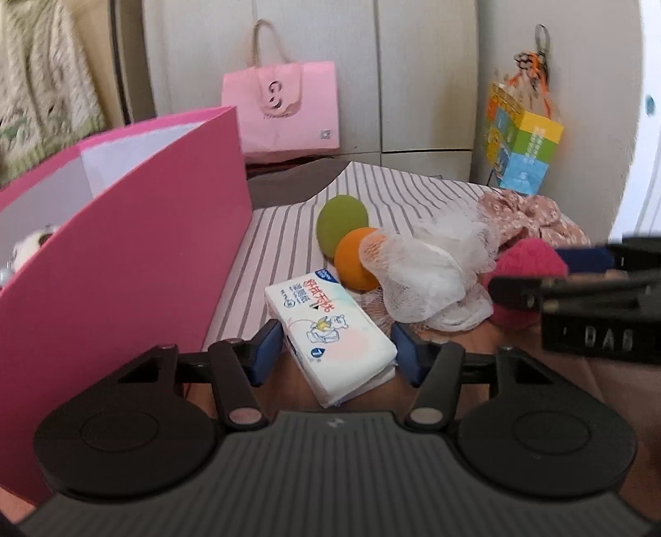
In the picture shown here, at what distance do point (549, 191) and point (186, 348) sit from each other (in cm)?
77.1

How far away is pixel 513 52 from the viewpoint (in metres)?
0.621

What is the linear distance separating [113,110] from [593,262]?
4.220 ft

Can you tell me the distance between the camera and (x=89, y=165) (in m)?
0.250

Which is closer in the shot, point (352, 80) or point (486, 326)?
point (486, 326)

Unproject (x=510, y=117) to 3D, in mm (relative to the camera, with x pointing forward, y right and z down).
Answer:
(560, 400, -309)

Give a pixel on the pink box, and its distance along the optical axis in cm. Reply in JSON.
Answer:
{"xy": [124, 256], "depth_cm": 9.8}

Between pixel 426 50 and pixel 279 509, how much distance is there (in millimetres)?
1030

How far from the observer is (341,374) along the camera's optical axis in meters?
0.127

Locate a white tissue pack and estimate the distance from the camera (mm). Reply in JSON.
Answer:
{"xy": [331, 331], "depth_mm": 147}

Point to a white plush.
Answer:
[31,244]

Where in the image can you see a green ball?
(343,225)

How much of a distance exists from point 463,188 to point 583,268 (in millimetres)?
204

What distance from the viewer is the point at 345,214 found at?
0.220 metres

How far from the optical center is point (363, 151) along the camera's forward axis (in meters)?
0.941

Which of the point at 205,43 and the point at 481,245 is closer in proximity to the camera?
the point at 481,245

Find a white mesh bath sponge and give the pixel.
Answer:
(430, 281)

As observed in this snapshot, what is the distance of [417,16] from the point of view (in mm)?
697

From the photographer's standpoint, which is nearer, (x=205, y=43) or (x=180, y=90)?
(x=205, y=43)

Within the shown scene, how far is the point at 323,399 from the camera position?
126 millimetres

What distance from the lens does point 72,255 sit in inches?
2.70

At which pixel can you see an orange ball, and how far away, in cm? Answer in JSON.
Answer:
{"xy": [355, 264], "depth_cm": 18.0}

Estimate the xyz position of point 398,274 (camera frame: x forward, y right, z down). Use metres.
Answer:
(0.158, 0.034, 0.010)
